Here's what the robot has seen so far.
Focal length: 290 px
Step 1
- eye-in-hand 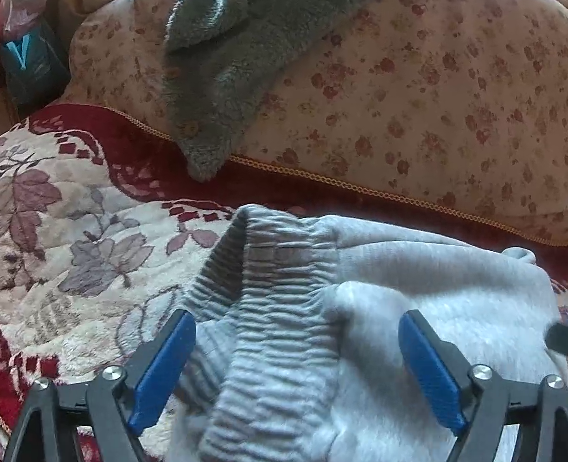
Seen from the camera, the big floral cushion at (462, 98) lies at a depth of 0.352 m.
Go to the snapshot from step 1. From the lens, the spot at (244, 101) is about 0.392 m away.
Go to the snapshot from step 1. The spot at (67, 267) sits 0.279 m from the camera.
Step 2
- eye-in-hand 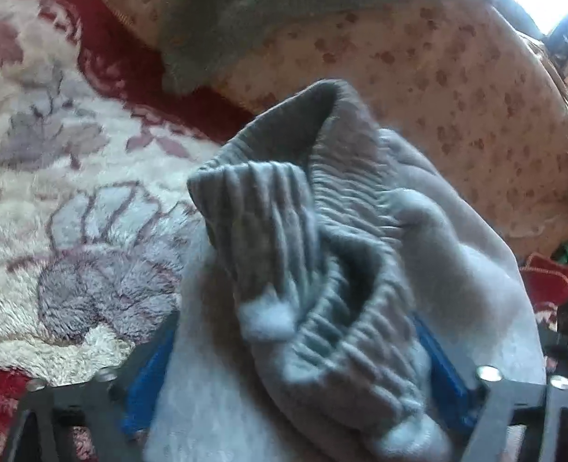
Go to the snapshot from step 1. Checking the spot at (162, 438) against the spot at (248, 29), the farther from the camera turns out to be the spot at (248, 29).
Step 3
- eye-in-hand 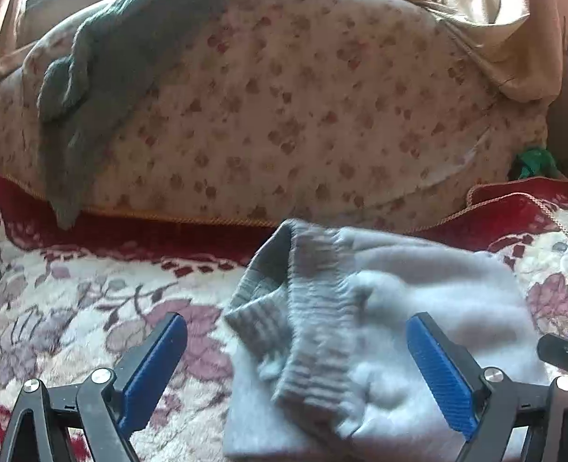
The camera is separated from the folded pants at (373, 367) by 0.137 m.
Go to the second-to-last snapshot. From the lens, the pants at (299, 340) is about 0.073 m away.
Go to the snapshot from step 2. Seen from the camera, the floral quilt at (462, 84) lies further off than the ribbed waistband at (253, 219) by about 0.320 m.
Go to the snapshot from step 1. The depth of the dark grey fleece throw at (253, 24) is 0.360 m.
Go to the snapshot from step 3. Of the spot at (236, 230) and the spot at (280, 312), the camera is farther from the spot at (236, 230).
